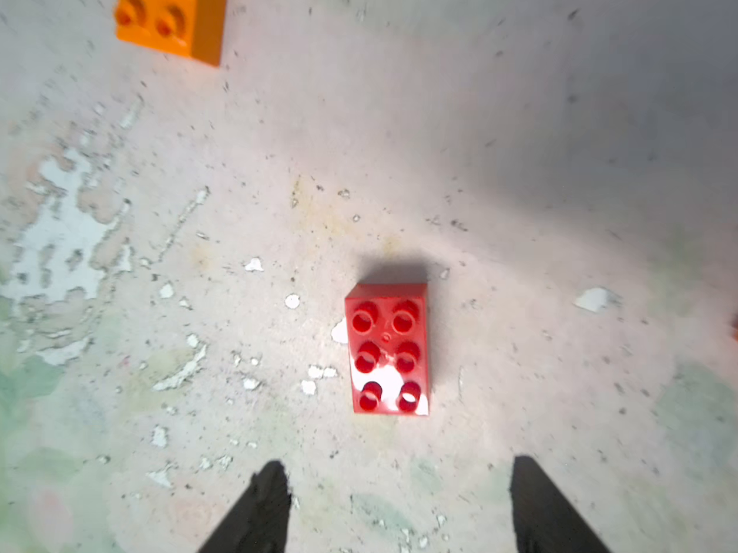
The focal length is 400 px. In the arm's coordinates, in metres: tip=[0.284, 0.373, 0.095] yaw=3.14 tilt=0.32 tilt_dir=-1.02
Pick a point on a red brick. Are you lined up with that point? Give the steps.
Red brick: at (388, 350)
Going straight down, the gripper lands at: (417, 359)
Offset right in the image ~ -0.011 m
Offset up in the image ~ 0.003 m
Image right, in the arm's axes = (cos(yaw), sin(yaw)) = (cos(3.14), sin(3.14)) = (-1.000, 0.002)
Image up, in the arm's axes = (-sin(yaw), cos(yaw)) = (-0.002, -1.000)
Move = offset right * image right + offset up * image up = -0.011 * (-1.000, 0.002) + 0.003 * (-0.002, -1.000) = (0.011, -0.003) m
Target = tip + move = (0.284, 0.373) + (0.011, -0.003) = (0.295, 0.370) m
Length of the move = sqrt(0.011**2 + (-0.003)**2) = 0.011 m
Lined up (within 0.02 m)? 0.011 < 0.02, so yes
